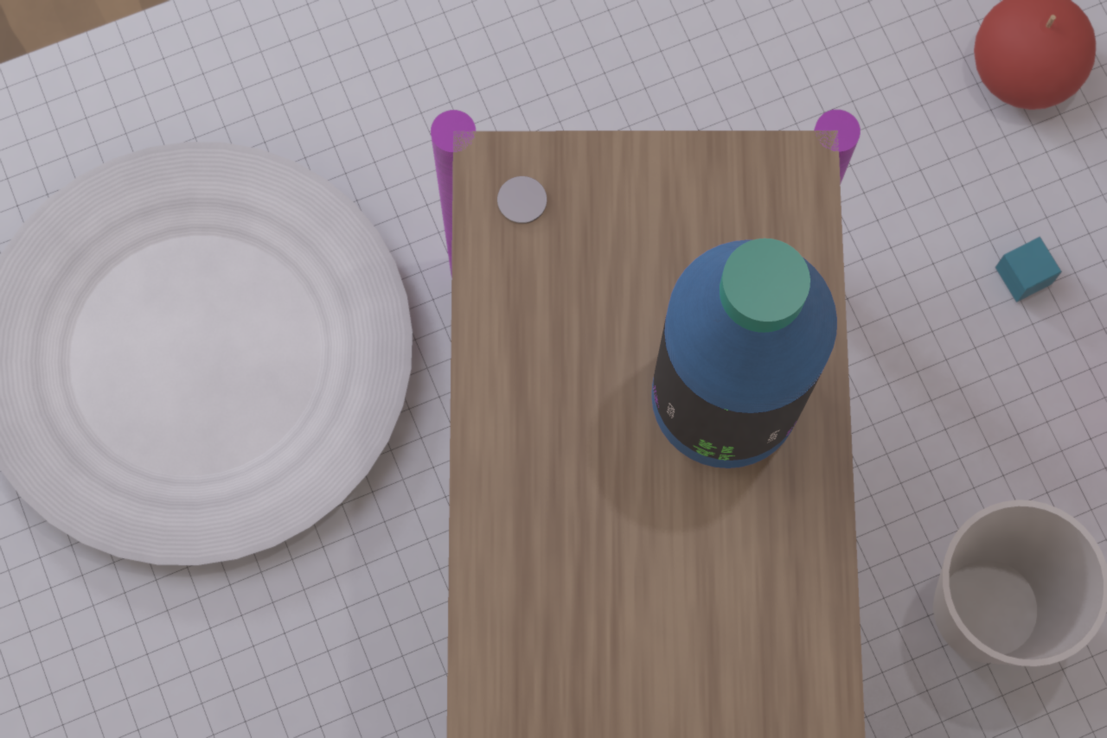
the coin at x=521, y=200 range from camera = 845 millimetres
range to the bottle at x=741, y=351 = 695 millimetres
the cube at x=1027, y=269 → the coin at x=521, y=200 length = 314 millimetres
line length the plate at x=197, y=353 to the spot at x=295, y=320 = 53 millimetres
